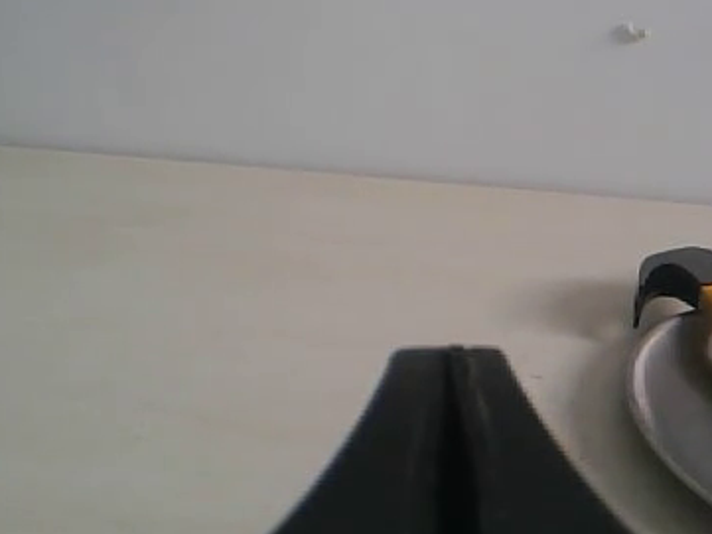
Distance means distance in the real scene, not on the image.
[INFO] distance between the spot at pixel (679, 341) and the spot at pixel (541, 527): 462 millimetres
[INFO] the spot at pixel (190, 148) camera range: 712 millimetres
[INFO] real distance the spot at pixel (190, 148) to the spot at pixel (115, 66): 78 millimetres
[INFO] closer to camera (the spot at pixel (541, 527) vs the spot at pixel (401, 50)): the spot at pixel (541, 527)
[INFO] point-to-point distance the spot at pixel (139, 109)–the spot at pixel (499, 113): 256 millimetres
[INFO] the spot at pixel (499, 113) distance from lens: 677 millimetres
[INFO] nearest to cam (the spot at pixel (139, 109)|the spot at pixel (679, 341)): the spot at pixel (679, 341)
